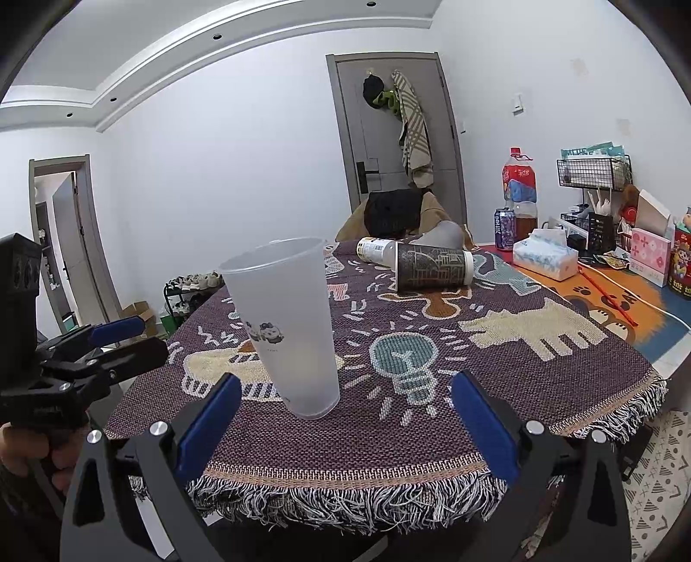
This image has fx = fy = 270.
Going by the photo, to move the dark paper cup to where the tissue box at pixel <543, 252> is, would you go right or left? Answer: Right
The dark paper cup wider than 4 cm? Yes or no? Answer: Yes
